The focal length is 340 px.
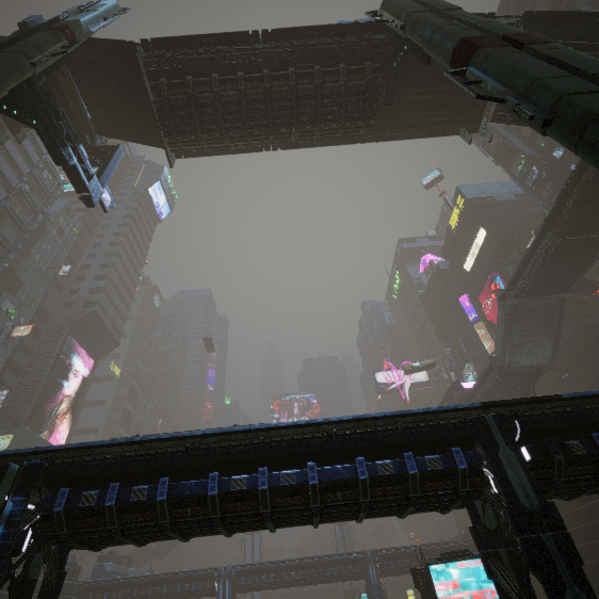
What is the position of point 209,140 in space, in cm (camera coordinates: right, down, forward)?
(-501, -879, 1920)

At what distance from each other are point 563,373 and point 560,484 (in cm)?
3693

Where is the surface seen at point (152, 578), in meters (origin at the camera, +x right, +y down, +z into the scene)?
(-14.79, 28.19, 33.15)

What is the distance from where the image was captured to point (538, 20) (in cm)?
1790

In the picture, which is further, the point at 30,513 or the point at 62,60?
the point at 62,60

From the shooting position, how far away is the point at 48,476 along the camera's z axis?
29.6 feet

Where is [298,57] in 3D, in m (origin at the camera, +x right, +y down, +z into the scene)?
(-0.04, -12.25, 17.78)

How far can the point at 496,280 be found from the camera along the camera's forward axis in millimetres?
44658

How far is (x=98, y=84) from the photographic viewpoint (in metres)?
19.6

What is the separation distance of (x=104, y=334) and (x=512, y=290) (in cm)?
5589

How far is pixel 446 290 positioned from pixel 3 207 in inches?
2621

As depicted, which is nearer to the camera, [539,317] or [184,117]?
[184,117]

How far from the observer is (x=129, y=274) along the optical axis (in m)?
64.7

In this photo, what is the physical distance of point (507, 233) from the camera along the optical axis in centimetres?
4710

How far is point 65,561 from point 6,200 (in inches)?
1780

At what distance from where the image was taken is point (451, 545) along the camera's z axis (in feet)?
112

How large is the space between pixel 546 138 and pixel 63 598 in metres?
64.0

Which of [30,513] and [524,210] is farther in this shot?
[524,210]

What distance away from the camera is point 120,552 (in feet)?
227

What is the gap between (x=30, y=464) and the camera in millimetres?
9465

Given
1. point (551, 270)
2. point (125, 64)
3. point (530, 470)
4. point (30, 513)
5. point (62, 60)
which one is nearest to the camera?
point (530, 470)

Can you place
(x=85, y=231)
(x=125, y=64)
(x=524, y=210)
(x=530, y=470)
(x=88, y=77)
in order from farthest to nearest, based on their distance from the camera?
1. (x=85, y=231)
2. (x=524, y=210)
3. (x=88, y=77)
4. (x=125, y=64)
5. (x=530, y=470)

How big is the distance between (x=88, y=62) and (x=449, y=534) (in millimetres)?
99248
